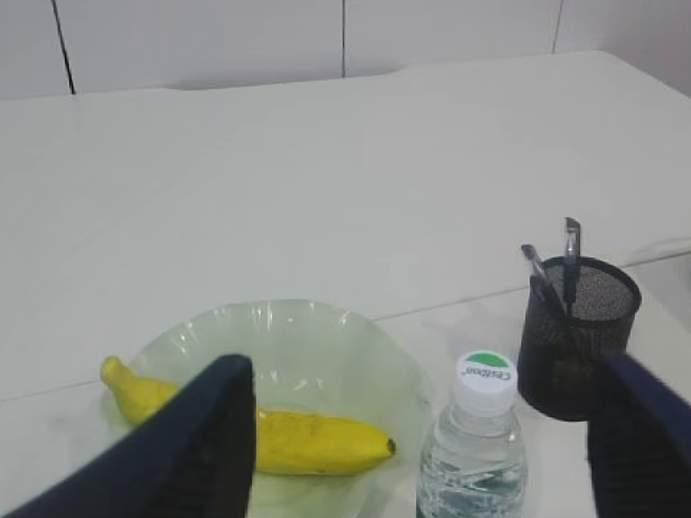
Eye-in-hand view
Identify whether the banana at 301,439 is left or right of the gripper in the image. Use a full sentence.

To reach the banana at 301,439, the hand has to go left.

Estimate the vertical offset, in the gripper's frame, from the end-effector axis to the banana at 301,439. [metres] Use a full sentence.

According to the wrist camera, the banana at 301,439 sits relative to the claw's center line at 0.242 m down.

What is the depth gap between the gripper fingertips and the banana at 301,439, along the approach direction only? [metres] Use a full sentence.

Along the gripper's pointing direction, the banana at 301,439 lies ahead of the fingertips by 0.295 m.

